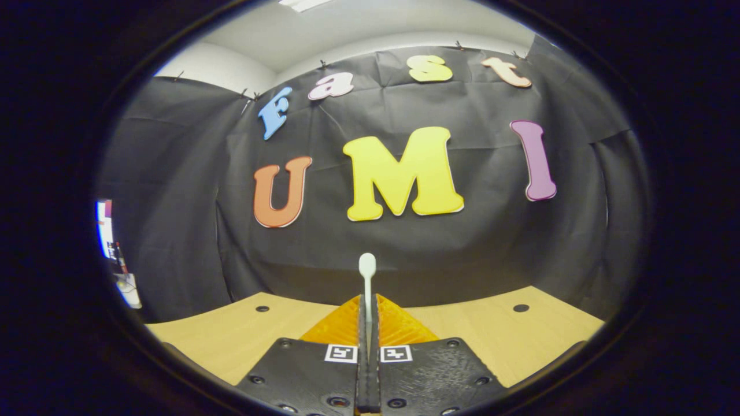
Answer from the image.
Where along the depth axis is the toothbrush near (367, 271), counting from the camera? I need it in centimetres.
Somewhere near 15.6cm.
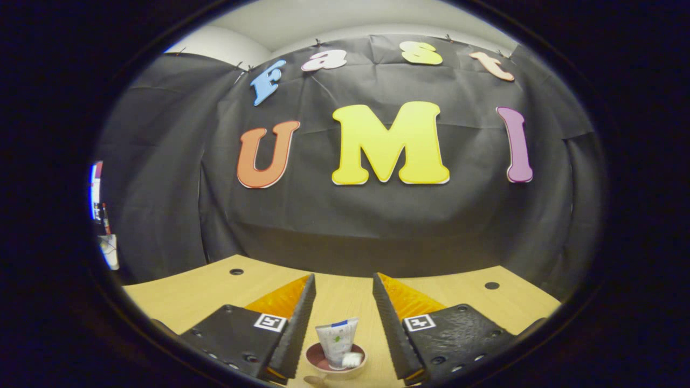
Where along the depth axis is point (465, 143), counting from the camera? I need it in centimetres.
Somewhere near 42.2cm.
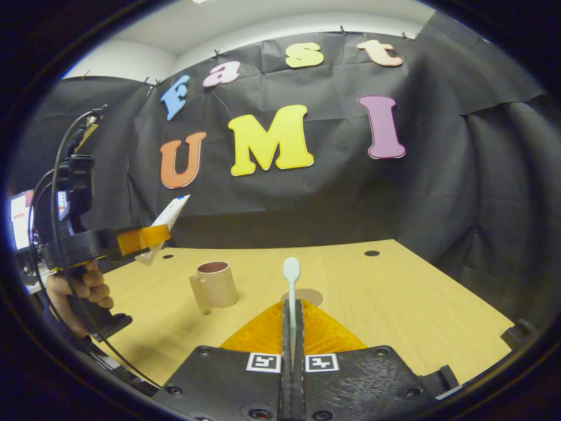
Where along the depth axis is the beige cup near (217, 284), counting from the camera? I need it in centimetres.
Somewhere near 34.0cm.
